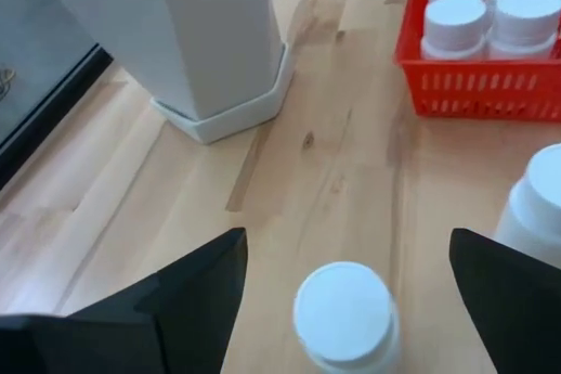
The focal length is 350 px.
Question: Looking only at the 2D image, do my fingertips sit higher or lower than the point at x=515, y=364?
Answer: higher

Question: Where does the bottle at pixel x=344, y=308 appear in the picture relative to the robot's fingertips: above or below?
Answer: below

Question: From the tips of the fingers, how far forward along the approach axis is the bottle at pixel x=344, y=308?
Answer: 1.9 cm

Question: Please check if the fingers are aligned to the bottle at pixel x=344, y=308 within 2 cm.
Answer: no

